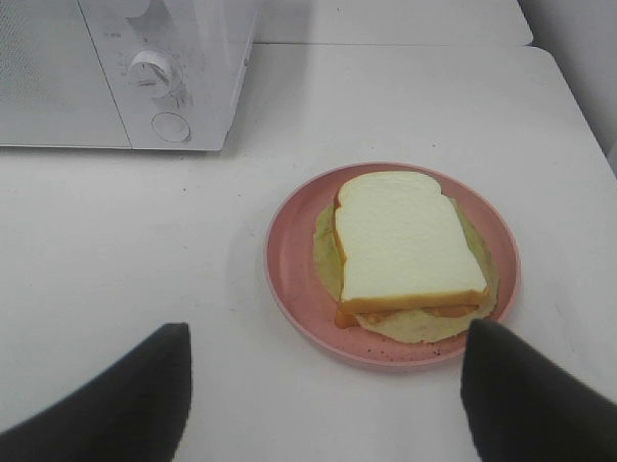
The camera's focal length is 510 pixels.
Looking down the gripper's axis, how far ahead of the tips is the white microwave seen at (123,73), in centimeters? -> It's 38.1 centimeters.
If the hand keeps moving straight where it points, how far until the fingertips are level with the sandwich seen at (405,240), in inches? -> The sandwich seen at (405,240) is 10.6 inches ahead.
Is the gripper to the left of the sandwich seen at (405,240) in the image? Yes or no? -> Yes.
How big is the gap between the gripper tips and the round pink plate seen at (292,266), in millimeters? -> The round pink plate seen at (292,266) is 321 millimeters away.
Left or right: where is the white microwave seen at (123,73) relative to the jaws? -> Looks like left.
